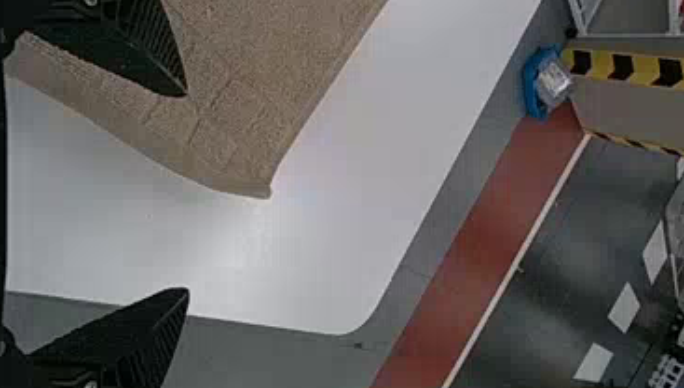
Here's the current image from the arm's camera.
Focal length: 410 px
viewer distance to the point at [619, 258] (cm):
465
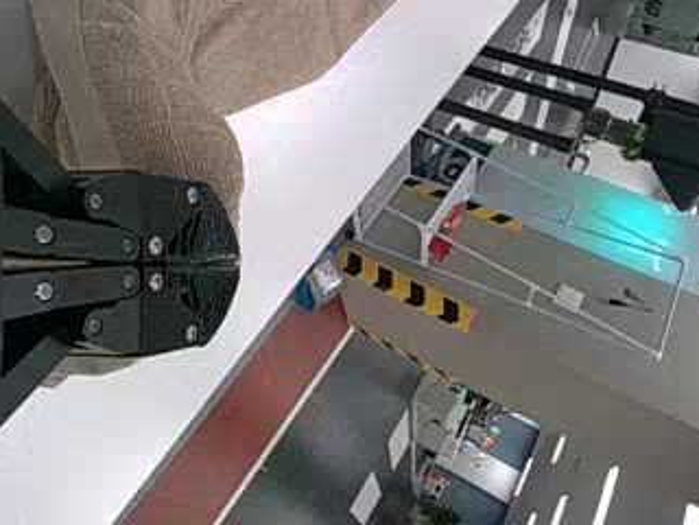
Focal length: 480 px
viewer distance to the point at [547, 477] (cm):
947
